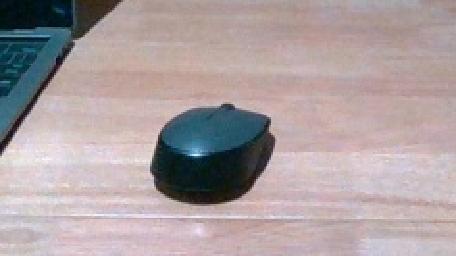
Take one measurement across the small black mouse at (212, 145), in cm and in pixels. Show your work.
Physical size ≈ 5.7 cm
Endpoints: (212, 108), (212, 201)
Size in the image = 201 − 108 = 93 px
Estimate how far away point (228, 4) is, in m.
0.70
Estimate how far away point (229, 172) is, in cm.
43.3
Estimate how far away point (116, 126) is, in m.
0.51
